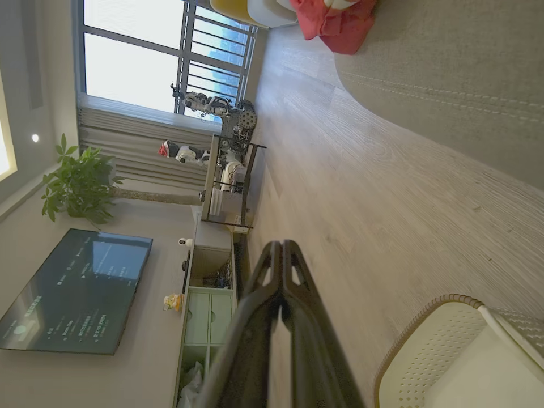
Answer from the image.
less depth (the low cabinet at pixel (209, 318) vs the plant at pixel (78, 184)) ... the low cabinet
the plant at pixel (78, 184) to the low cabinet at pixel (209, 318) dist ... 2.4 m
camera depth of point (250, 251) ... 2.5 m
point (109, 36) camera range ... 3.3 m
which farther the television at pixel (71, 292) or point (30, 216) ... point (30, 216)
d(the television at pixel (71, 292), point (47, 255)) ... 0.6 m
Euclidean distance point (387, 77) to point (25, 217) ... 3.7 m
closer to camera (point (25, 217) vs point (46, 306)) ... point (46, 306)
